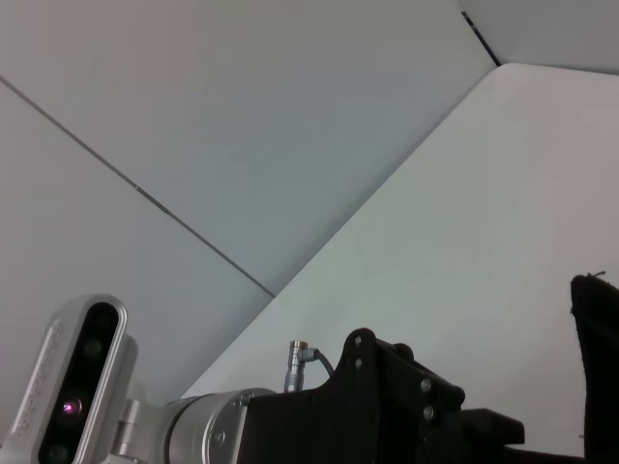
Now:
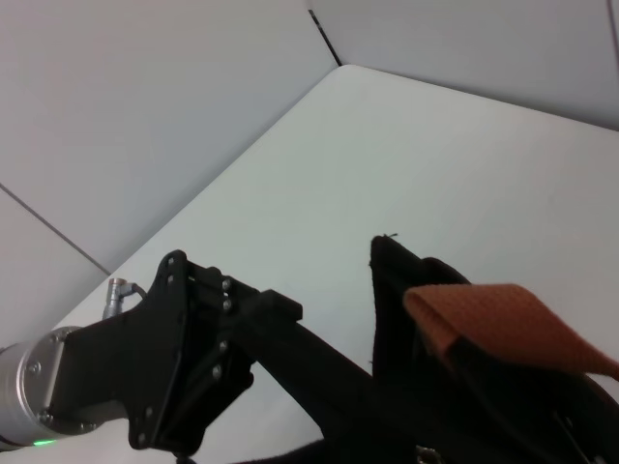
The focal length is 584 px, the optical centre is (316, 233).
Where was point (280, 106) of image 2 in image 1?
[434, 116]
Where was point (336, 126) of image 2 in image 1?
[498, 131]
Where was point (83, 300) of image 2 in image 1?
[249, 322]
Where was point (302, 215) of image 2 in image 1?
[465, 231]
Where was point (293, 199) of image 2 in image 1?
[454, 215]
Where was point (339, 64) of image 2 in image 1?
[498, 64]
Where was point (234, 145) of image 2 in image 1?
[387, 160]
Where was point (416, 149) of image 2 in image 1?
[599, 151]
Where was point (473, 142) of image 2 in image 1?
out of view
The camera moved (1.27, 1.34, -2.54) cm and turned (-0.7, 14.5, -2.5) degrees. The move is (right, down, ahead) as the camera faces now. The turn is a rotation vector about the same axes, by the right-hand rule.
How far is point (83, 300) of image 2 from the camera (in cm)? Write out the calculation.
Match in image 1: (249, 322)
Lens distortion: small
With the camera's turn undone = (249, 322) rotated by (0.7, -14.5, 2.5) degrees = (88, 314)
Parallax in y = 314 − 300 = 14 px
Pixels from centre = 314 − 233 = 81 px
Depth = (focal length × move down − pixels from centre × move ahead) ÷ parallax = (584 × 1.34 − 81 × (-2.54)) ÷ 14 = (782.56 − (-205.74)) ÷ 14 = 988.3 ÷ 14 = 70.6 cm
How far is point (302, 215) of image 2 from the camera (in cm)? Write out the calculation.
Match in image 1: (465, 231)
Lens distortion: small
With the camera's turn undone = (465, 231) rotated by (0.7, -14.5, 2.5) degrees = (314, 227)
Parallax in x = 314 − 302 = 12 px
Pixels from centre = 314 − 316 = -2 px
Depth = (focal length × move right − pixels from centre × move ahead) ÷ parallax = (584 × 1.27 − (-2) × (-2.54)) ÷ 12 = (741.68 − 5.08) ÷ 12 = 736.6 ÷ 12 = 61.4 cm
